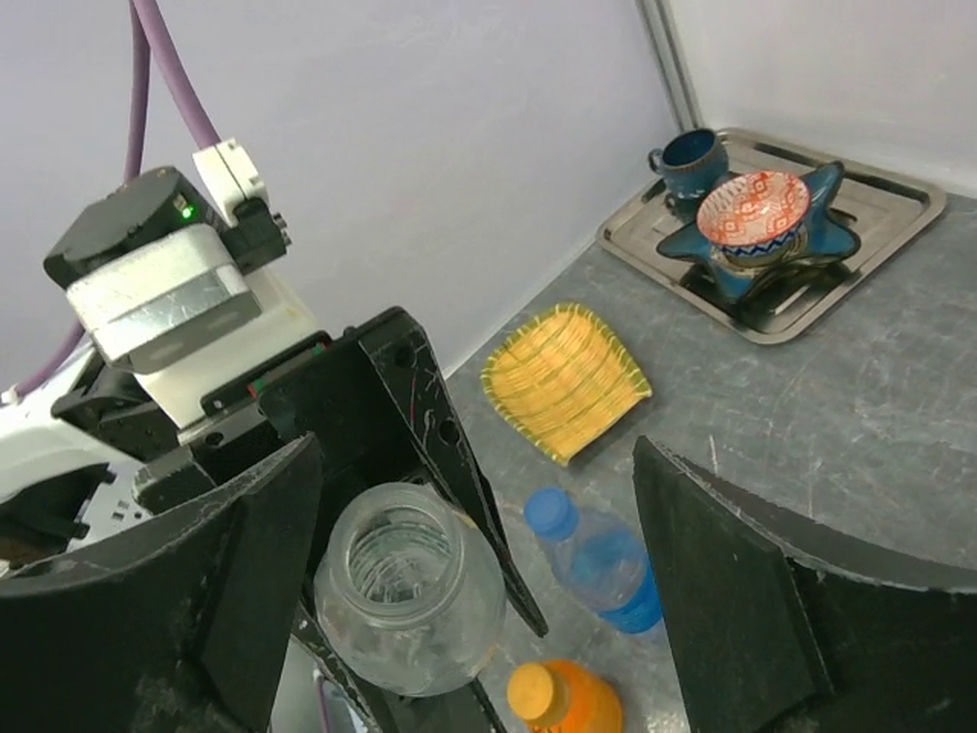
Should the end effector go left or right so it's aligned with the blue label? Tell me briefly. -> Aligning the TCP with the blue label requires a shift to the right.
how much further does the gripper need to advance to be level with the blue label
Give it in centimetres. Tell me briefly. -> The approach-axis offset between the TCP and the blue label is 7 centimeters.
